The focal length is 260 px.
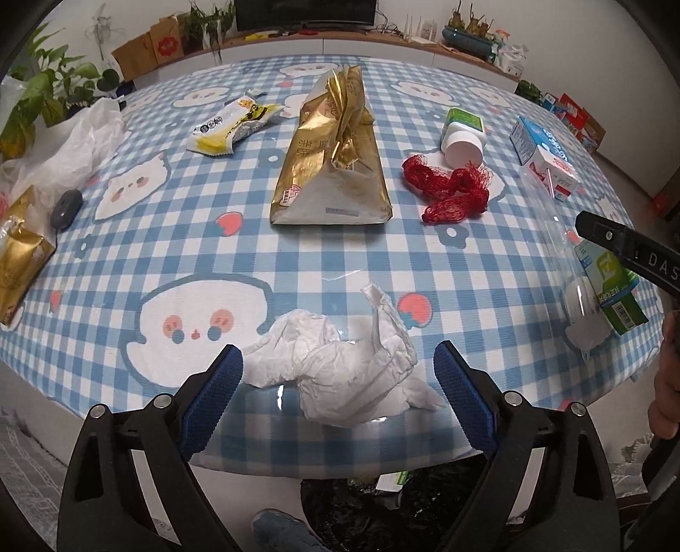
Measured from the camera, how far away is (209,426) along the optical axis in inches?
2.93

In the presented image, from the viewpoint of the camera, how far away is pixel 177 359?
13.6 cm

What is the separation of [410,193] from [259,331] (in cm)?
15.7

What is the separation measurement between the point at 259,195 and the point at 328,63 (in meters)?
0.354

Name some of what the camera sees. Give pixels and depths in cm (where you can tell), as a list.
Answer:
- gold bag (336, 157): 12.7 cm
- yellow-white wrapper (232, 128): 22.1 cm
- crumpled white tissue (340, 370): 11.1 cm
- black-lined trash bin (383, 510)
- white plastic bag (81, 149)
- checked tablecloth (170, 255): 16.8 cm

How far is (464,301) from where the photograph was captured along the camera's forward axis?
0.163m

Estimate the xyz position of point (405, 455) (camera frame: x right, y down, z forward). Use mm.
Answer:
(38, 100, 120)

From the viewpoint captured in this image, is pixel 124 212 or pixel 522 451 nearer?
pixel 522 451

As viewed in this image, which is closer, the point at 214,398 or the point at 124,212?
the point at 214,398

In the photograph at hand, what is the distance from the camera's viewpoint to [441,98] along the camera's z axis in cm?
30.6

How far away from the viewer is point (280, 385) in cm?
13.5

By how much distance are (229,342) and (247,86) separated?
0.370 m

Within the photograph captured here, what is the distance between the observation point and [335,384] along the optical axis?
107 millimetres

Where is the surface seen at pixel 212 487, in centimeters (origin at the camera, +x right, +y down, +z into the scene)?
(-30.0, 50.2, 42.2)

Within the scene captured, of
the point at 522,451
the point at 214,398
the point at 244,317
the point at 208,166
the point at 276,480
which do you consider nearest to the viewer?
the point at 522,451

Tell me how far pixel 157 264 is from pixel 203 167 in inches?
4.23

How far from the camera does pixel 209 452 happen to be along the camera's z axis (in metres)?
0.114

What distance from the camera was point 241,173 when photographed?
206 millimetres
